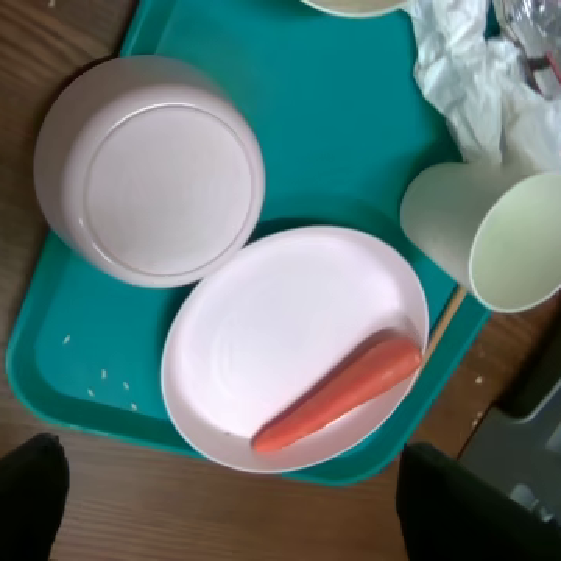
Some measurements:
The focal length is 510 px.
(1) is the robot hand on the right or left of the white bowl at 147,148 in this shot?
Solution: right
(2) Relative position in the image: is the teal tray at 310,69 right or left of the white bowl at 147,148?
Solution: right
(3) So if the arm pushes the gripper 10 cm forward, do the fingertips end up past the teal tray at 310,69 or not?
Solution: no
